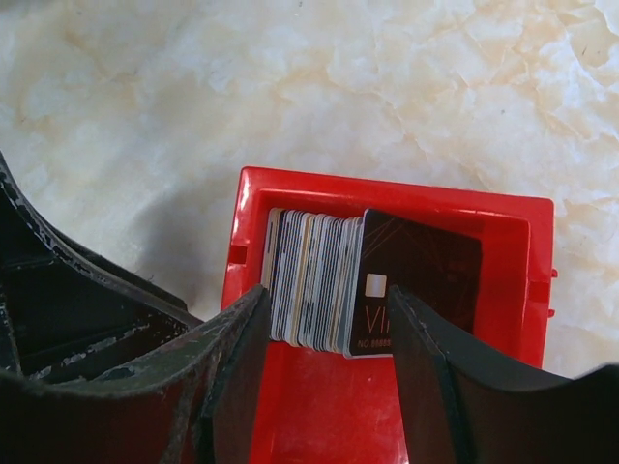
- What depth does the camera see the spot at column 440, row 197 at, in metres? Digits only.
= 0.154
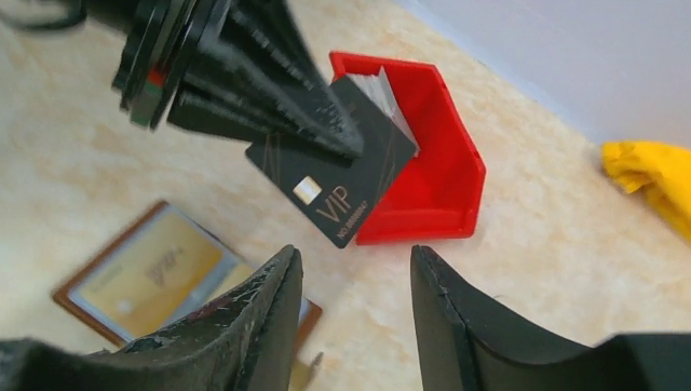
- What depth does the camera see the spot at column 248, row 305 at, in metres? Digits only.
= 0.095
